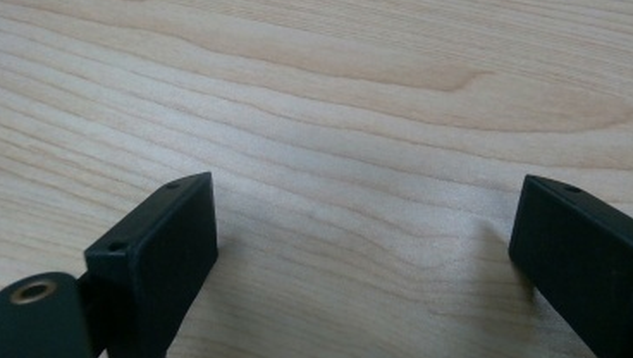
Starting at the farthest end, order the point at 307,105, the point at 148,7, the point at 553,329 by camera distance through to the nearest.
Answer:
1. the point at 148,7
2. the point at 307,105
3. the point at 553,329

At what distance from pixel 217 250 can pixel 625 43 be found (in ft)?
0.531

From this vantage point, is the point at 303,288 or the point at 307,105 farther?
the point at 307,105

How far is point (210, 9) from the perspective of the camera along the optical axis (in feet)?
0.489

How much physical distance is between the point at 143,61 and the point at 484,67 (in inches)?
4.90

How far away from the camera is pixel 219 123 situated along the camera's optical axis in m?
0.127

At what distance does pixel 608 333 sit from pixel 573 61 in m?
0.107

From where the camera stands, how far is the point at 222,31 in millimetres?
144

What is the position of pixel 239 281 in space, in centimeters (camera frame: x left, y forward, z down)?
(2.2, 10.6, 2.9)

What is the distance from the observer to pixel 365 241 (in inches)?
4.30

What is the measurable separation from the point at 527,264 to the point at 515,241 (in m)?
0.013

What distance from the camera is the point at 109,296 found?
0.205 feet

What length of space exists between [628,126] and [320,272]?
11.3 centimetres

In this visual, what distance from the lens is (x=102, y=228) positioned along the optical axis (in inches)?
4.48

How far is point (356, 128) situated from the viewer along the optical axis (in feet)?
0.408

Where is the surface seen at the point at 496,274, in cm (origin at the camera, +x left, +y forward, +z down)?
(-5.1, 10.4, 2.7)

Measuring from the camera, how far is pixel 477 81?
130 mm

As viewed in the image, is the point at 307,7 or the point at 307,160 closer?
the point at 307,160

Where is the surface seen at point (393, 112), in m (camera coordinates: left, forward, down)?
(-0.026, 0.126, -0.022)

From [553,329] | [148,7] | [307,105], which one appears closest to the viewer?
[553,329]

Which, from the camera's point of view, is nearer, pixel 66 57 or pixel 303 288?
pixel 303 288

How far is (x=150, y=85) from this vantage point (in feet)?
0.441

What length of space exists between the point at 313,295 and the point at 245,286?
0.064ft
